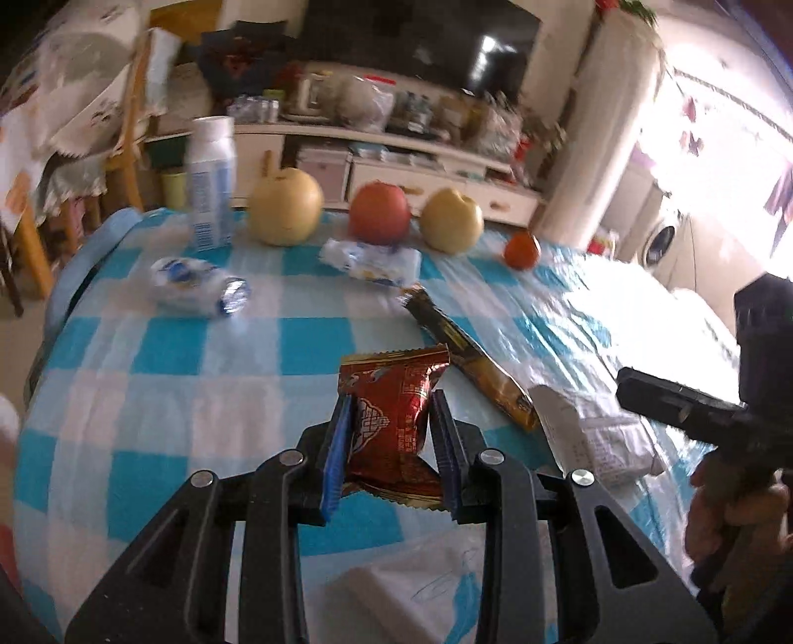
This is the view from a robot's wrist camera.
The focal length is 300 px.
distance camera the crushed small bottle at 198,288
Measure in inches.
about 7.8in
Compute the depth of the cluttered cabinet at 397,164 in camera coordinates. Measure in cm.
about 122.0cm
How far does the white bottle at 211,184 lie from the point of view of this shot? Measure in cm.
about 22.2cm
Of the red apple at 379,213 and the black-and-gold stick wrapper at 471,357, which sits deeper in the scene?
the red apple
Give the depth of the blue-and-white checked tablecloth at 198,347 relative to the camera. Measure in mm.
about 183mm
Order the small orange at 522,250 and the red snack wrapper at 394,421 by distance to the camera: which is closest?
the red snack wrapper
